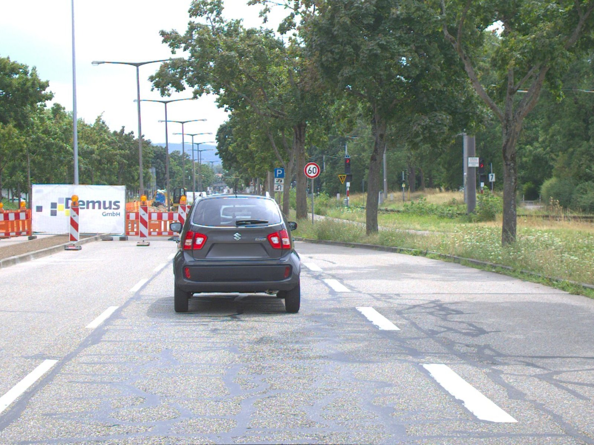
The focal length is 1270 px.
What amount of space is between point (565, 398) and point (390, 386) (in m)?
1.41

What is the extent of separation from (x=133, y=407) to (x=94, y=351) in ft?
10.8

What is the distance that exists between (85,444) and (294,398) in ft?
7.44

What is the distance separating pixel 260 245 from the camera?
15.6 meters

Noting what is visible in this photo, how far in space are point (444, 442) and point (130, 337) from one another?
6294 millimetres

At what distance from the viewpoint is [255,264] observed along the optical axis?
15.6m

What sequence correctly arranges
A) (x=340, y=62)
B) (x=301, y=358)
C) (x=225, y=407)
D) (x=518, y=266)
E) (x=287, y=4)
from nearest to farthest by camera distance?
(x=225, y=407), (x=301, y=358), (x=518, y=266), (x=340, y=62), (x=287, y=4)

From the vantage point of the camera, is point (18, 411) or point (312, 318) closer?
point (18, 411)

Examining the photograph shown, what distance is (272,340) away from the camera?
13.6 meters

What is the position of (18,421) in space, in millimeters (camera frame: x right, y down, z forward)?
(-1903, 1349, 8663)

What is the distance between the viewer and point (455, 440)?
8123mm

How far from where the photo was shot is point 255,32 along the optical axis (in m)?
53.7

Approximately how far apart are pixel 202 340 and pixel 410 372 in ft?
9.83

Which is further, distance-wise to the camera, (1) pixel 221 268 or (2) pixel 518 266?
(2) pixel 518 266

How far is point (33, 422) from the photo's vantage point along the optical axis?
8.47 m

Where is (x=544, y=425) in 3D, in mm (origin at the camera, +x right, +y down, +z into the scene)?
(1686, 1373, 8704)

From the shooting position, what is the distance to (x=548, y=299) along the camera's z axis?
1928 centimetres

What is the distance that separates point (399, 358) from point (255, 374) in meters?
1.82

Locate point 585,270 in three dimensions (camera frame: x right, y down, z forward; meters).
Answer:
(5.00, 0.84, 22.16)

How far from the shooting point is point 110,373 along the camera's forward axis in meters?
10.9

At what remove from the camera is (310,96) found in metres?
52.1

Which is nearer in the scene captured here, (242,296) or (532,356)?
(532,356)

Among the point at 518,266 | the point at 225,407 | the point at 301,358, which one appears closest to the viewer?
the point at 225,407
